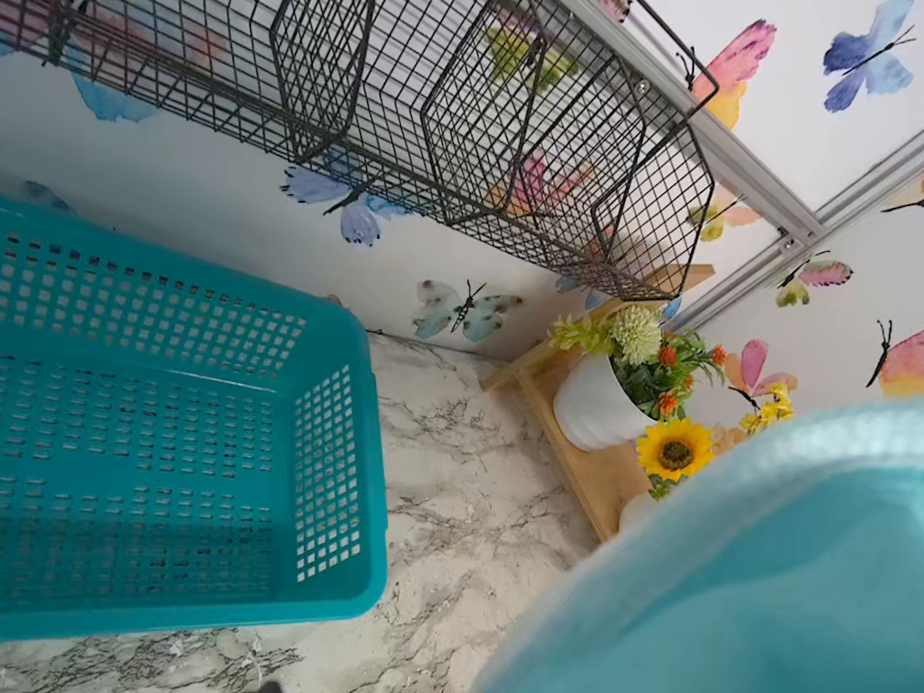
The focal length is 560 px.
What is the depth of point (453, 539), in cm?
62.2
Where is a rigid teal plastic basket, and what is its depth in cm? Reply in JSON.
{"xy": [61, 430], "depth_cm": 41.4}
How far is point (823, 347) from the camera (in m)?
0.78
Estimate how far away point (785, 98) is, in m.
0.60
